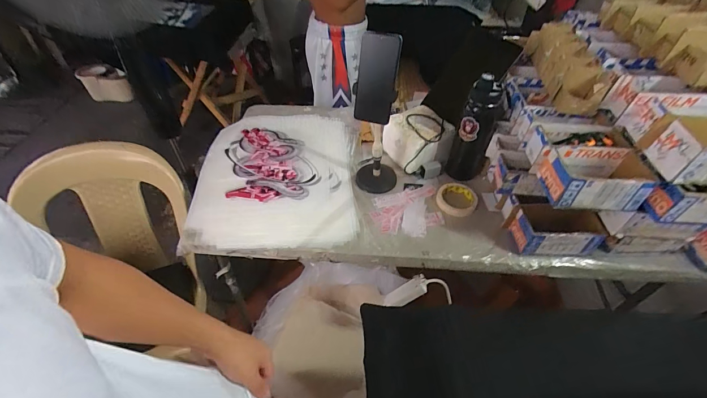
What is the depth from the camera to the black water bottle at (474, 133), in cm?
84.0
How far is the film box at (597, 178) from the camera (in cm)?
62.7
